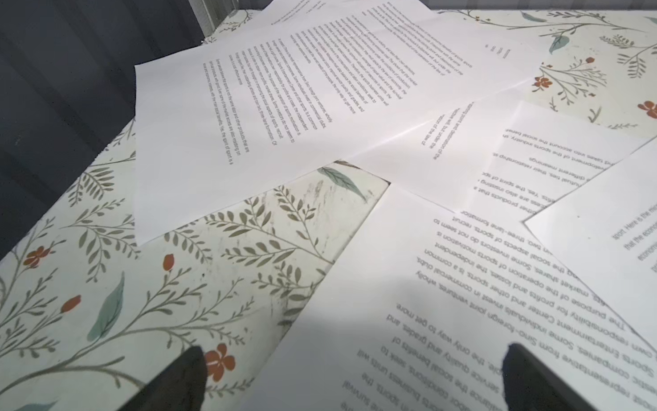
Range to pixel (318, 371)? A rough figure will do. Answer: About 13 cm from the camera.
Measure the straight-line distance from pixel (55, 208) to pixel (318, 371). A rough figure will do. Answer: roughly 20 cm
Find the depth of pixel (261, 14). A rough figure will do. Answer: Somewhere near 35 cm.
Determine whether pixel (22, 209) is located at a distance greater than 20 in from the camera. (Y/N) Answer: N
